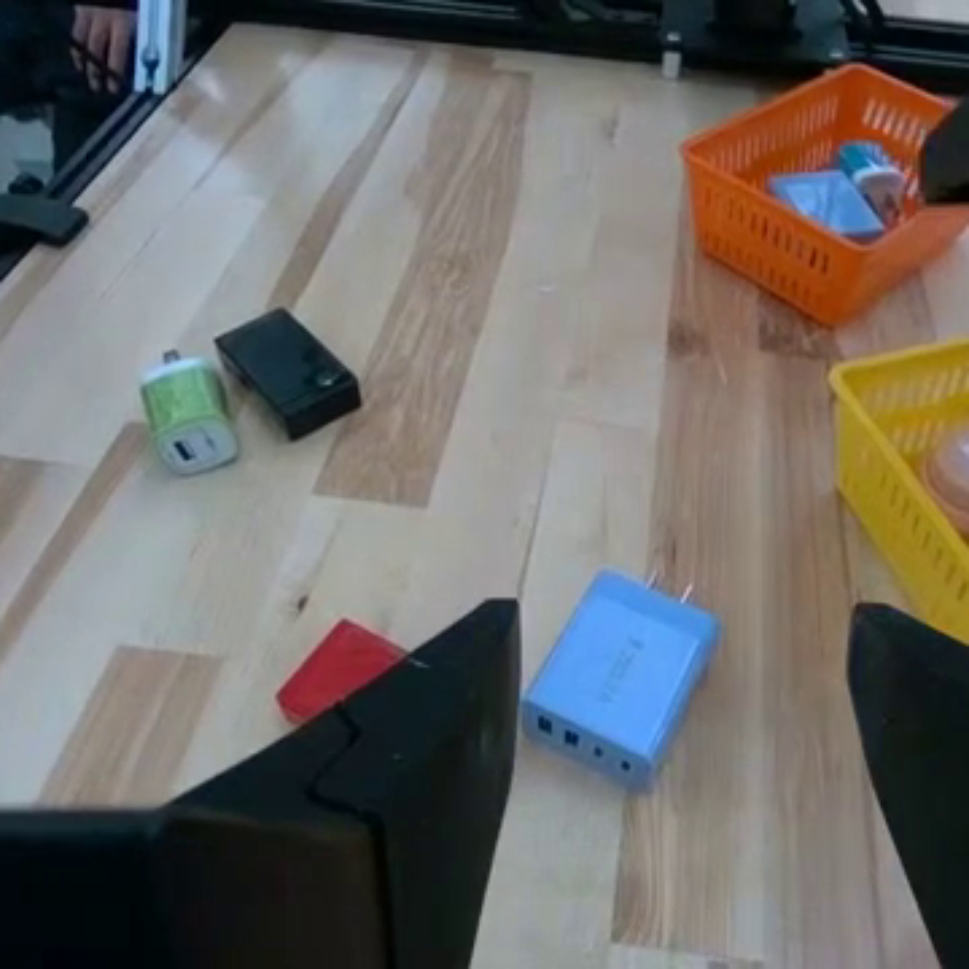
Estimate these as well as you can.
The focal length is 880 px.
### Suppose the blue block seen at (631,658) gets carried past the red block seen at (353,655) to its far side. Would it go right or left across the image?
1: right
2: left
2: left

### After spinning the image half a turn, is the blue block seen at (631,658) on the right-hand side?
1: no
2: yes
1: no

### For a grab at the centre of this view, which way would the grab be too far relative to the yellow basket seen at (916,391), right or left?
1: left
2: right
1: left

